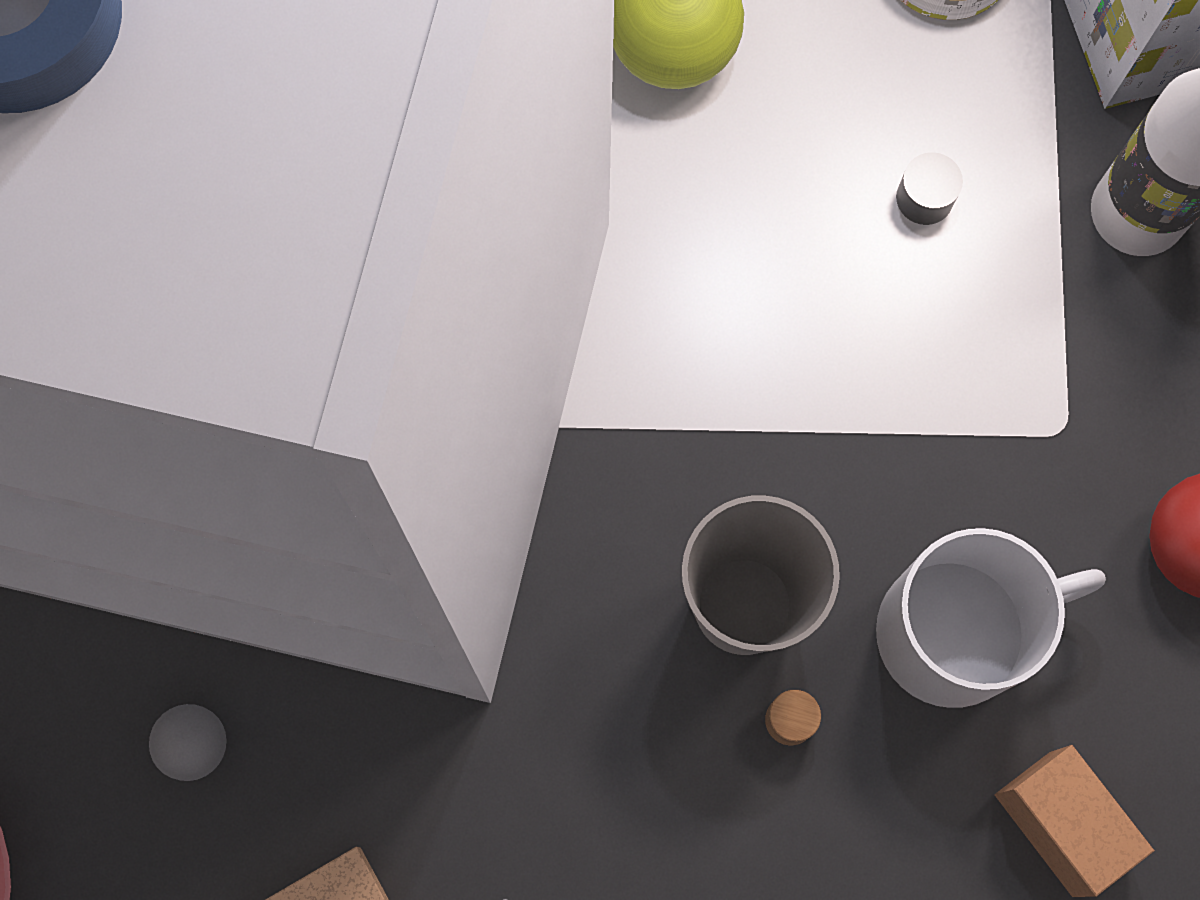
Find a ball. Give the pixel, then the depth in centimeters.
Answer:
(187, 742), 103.0 centimeters

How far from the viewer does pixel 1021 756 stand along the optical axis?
42.20 inches

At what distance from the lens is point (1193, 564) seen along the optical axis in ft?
3.421

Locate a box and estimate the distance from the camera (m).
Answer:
[1074,823], 1.011 m

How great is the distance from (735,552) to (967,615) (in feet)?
0.465

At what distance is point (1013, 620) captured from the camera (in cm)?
108.7

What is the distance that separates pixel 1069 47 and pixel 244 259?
0.808 m

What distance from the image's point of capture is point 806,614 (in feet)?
3.372

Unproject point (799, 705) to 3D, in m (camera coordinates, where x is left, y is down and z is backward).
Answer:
(-0.113, 0.144, -1.050)

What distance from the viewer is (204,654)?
108.4cm

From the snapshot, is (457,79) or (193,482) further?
(193,482)

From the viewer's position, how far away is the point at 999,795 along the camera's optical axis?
1.056 metres

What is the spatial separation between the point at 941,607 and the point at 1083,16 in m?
0.383

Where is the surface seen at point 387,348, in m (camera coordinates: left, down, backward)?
(0.057, -0.027, -0.496)

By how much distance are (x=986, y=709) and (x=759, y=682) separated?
132 mm

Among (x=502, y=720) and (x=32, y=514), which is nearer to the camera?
(x=32, y=514)

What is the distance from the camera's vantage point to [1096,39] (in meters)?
1.148

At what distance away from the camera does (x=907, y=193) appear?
1.122 meters

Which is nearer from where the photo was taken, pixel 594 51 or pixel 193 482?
pixel 193 482
